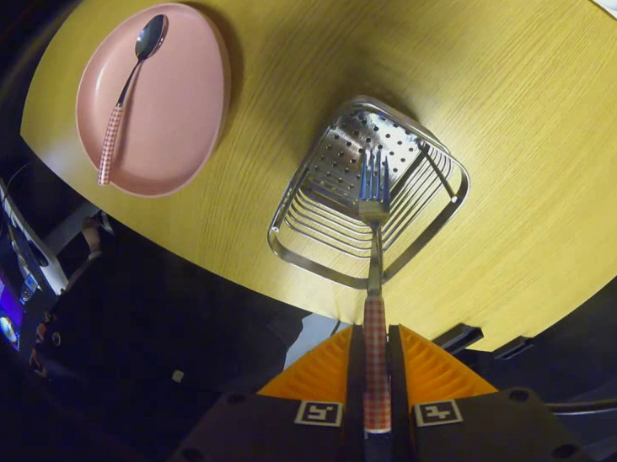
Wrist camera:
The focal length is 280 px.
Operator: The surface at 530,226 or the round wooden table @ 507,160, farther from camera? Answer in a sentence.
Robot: From the camera's viewpoint, the farther of the surface at 530,226 and the round wooden table @ 507,160 is the surface at 530,226.
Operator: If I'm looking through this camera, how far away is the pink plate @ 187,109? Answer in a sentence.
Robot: Measured from the camera, the pink plate @ 187,109 is 20.4 cm away.
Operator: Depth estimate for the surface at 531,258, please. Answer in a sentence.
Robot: The surface at 531,258 appears at a camera distance of 24.0 cm.
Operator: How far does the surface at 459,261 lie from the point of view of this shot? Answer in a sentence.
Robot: The estimated depth of the surface at 459,261 from the camera is 25.8 cm.
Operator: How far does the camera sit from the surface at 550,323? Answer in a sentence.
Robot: The range from the camera to the surface at 550,323 is 32.0 cm.
